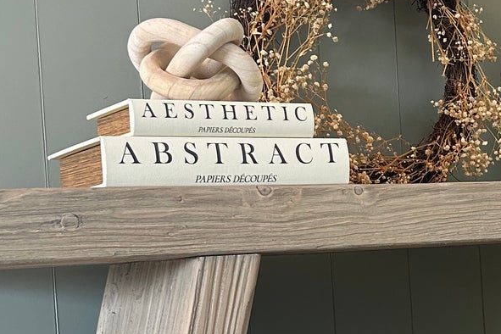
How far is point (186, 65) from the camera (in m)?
1.403
